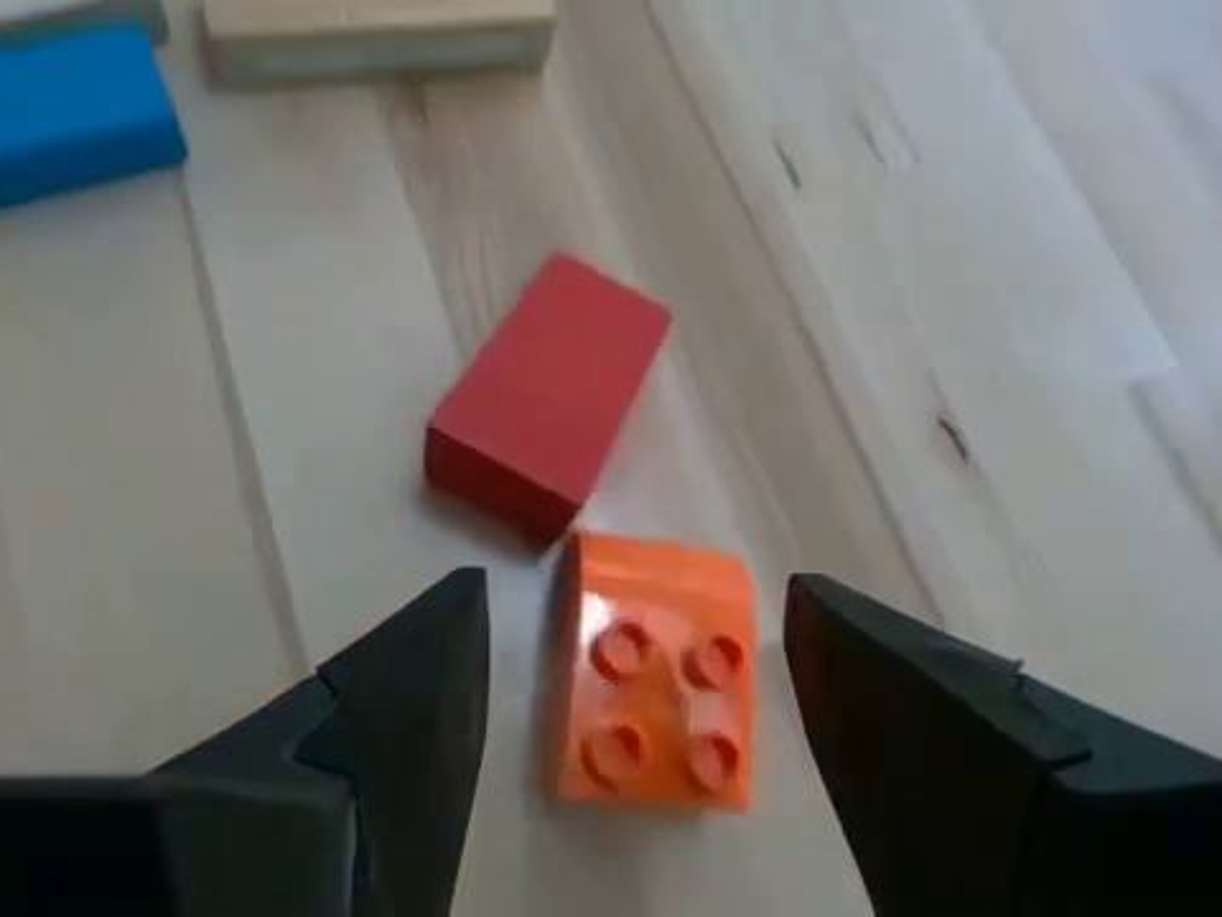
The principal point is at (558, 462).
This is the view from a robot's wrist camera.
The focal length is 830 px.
Q1. In millimeters, what is the displacement from the camera's optical center to the red wedge? Use the axes x right, y down, z forward.
A1. (-4, -12, 150)

